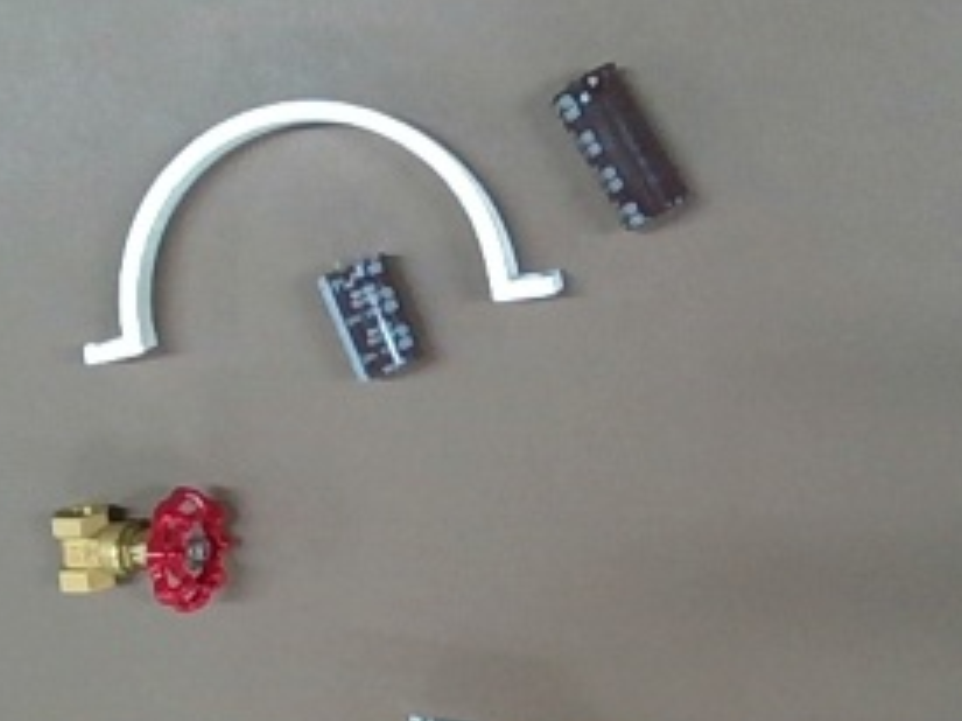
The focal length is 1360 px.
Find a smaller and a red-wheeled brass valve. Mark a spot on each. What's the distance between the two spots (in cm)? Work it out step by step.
Smaller: at (599, 113), depth ≈ 53.3 cm
Red-wheeled brass valve: at (180, 544), depth ≈ 56.2 cm
Gap in the image plane ≈ 24.3 cm
Depth gap = 56.2 - 53.3 = 2.9 cm
Straight-line distance = sqrt(gap in the image plane^2 + depth gap^2) = sqrt(24.3^2 + 2.9^2) = 24.5 cm
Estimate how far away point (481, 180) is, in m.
0.562
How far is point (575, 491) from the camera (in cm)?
58.5
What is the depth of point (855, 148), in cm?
55.2
